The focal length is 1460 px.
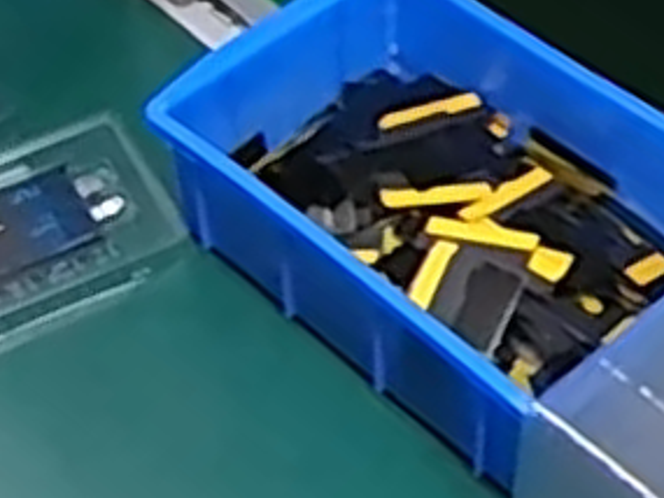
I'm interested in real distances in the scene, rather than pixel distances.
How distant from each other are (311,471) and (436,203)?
0.111 meters

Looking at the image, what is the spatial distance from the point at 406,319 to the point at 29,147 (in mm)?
198

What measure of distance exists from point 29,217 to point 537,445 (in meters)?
0.244

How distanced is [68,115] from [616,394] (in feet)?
0.960

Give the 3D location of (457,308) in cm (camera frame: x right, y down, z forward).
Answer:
(4.3, 2.1, 50.7)

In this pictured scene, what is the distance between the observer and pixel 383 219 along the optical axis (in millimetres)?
540

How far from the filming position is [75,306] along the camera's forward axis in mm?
547

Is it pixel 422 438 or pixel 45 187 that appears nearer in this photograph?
pixel 422 438

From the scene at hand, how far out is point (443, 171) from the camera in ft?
1.811

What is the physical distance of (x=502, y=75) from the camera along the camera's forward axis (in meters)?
0.589

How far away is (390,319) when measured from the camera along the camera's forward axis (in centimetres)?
48.7

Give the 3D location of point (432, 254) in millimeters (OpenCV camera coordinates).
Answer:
(35, 2, 521)

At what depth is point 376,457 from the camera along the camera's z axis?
1.651 ft

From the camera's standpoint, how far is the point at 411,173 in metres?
0.549

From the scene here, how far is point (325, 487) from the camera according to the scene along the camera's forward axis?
0.497 meters

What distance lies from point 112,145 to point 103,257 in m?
0.053

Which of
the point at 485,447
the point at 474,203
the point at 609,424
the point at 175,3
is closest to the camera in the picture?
the point at 609,424

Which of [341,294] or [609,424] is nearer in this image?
[609,424]

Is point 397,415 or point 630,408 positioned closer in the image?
point 630,408

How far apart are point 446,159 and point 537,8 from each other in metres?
0.402

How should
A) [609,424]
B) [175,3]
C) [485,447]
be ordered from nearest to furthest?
[609,424], [485,447], [175,3]

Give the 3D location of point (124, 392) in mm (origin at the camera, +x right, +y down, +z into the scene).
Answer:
(-75, 52, 521)

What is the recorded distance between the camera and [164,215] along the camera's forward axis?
56.9 centimetres
